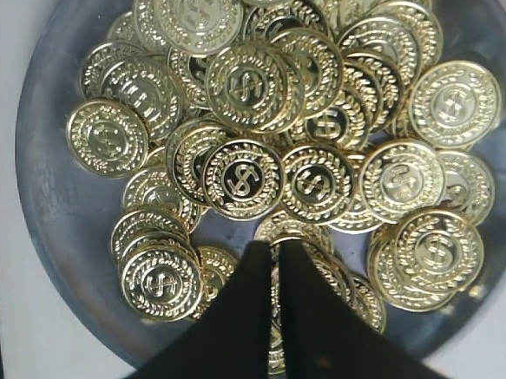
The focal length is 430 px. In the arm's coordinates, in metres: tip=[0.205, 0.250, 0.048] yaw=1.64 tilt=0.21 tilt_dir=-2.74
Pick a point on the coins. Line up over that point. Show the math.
Coins: at (245, 179)
Going straight down, the gripper lands at: (281, 219)
Gap right in the picture ≈ -0.014 m
Gap up in the picture ≈ 0.017 m
Picture right, in the arm's axes = (cos(yaw), sin(yaw)) = (cos(1.64), sin(1.64)) = (-0.069, 0.998)
Picture up, in the arm's axes = (-sin(yaw), cos(yaw)) = (-0.998, -0.069)
Move = gap right × picture right + gap up × picture up = -0.014 × (-0.069, 0.998) + 0.017 × (-0.998, -0.069) = (-0.016, -0.015) m
Goal = tip + move = (0.205, 0.250) + (-0.016, -0.015) = (0.189, 0.235) m
Distance to move = √((-0.016)² + (-0.015)²) = 0.022 m
Already lined up (within 0.02 m)? 0.022 ≥ 0.02, so no
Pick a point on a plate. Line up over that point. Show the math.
Plate: at (64, 213)
Going straight down, the gripper lands at: (281, 219)
Gap right in the picture ≈ -0.087 m
Gap up in the picture ≈ 0.000 m
Picture right, in the arm's axes = (cos(yaw), sin(yaw)) = (cos(1.64), sin(1.64)) = (-0.069, 0.998)
Picture up, in the arm's axes = (-sin(yaw), cos(yaw)) = (-0.998, -0.069)
Move = gap right × picture right + gap up × picture up = -0.087 × (-0.069, 0.998) + 0.000 × (-0.998, -0.069) = (0.006, -0.087) m
Goal = tip + move = (0.205, 0.250) + (0.006, -0.087) = (0.211, 0.163) m
Distance to move = √(0.006² + (-0.087)²) = 0.087 m
Already lined up (within 0.02 m)? 0.087 ≥ 0.02, so no
